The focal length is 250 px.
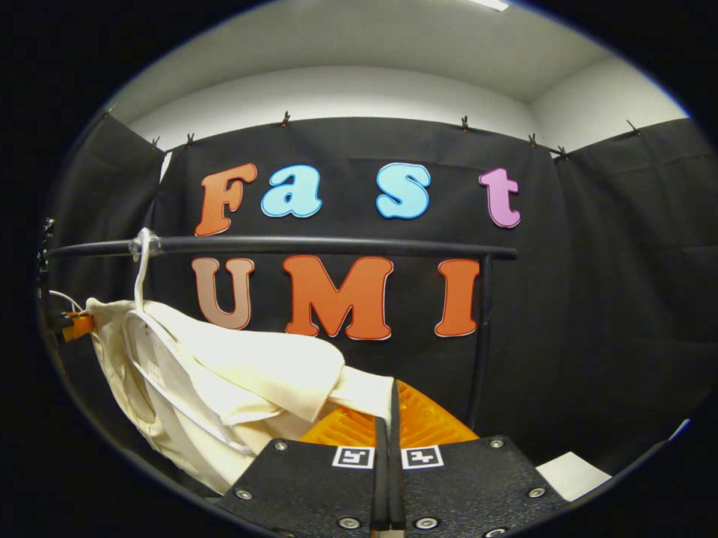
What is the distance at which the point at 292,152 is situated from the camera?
0.851 metres

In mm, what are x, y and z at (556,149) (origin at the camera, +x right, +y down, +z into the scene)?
(1106, -818, 845)

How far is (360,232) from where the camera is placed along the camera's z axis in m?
0.811

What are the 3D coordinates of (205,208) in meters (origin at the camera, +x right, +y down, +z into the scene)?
(-0.669, -0.295, 0.839)

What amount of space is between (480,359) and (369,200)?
699mm

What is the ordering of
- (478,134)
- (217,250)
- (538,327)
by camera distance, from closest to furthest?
(217,250)
(538,327)
(478,134)

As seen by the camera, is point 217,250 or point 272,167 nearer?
point 217,250

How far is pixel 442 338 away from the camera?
0.770m

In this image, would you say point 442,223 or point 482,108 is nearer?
point 442,223

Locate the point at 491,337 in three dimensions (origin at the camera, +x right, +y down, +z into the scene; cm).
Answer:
(48.4, 29.0, 75.5)

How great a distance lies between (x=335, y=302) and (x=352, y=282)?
0.327ft

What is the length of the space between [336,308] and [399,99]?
1.160m

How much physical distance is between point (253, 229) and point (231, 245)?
0.689 metres

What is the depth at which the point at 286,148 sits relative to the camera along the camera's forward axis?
0.853 meters

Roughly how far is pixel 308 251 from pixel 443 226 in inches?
26.61

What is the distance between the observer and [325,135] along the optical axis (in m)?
0.850

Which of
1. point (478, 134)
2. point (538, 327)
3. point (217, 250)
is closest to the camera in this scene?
point (217, 250)

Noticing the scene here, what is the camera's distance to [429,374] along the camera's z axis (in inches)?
30.12

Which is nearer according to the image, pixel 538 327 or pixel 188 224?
pixel 538 327

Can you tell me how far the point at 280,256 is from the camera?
0.810 meters

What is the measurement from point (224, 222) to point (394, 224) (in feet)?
2.191

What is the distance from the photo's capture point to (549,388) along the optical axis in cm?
70.6

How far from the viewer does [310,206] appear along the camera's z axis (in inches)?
32.47
